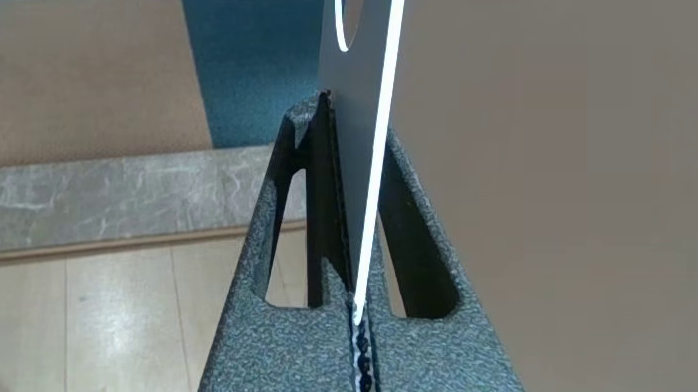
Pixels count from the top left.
What's the camera depth reading for the point at column 122, row 137 (feet)? Round it. Answer in JSON.

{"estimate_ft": 5}

I want to know how far the point at column 194, row 238 is from the camera. Give it in feet. Round it. Answer in JSON.

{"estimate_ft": 4}

The point at column 459, row 76 and the point at column 228, row 221: which is further from the camera? Answer in JSON.

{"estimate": "point at column 228, row 221"}

How far apart, point to point, are the point at column 194, row 238 and the point at column 641, row 255 (feet)? Round it. Answer in JSON.

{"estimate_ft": 3}

Estimate the camera's range to the point at column 16, row 242. Give it in feet. Round it. Answer in JSON.

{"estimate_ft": 4}

how far away is the point at column 118, row 75 from the camera in this shot
Give it in feet. Round it. Answer in JSON.

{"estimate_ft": 5}

